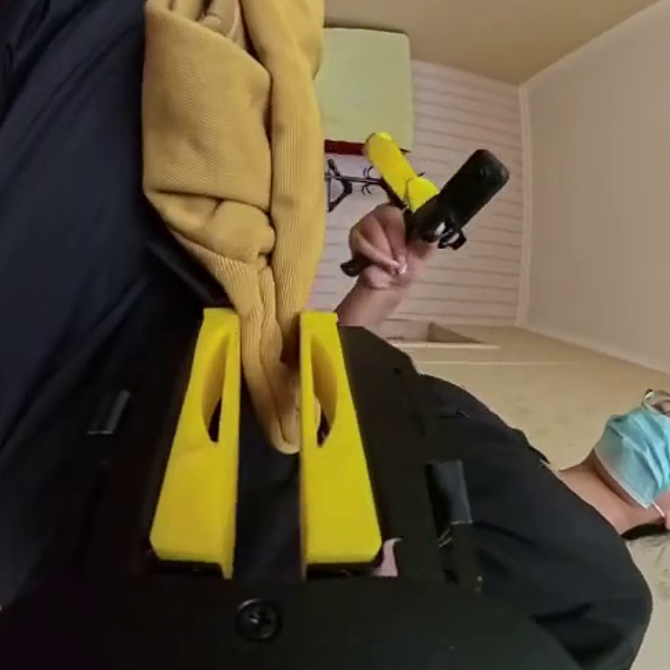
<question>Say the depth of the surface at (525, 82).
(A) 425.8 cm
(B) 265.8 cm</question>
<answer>B</answer>
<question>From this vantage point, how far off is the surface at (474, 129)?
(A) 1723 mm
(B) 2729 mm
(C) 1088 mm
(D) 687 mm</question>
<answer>B</answer>
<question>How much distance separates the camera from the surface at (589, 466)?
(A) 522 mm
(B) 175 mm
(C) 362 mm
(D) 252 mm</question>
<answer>A</answer>
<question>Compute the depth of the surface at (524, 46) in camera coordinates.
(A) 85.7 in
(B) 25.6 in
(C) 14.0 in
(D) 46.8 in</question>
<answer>A</answer>
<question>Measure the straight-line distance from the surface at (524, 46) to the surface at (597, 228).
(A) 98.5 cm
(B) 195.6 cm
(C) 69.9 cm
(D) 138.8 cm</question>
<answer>D</answer>
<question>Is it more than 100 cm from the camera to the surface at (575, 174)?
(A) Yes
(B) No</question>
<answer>A</answer>
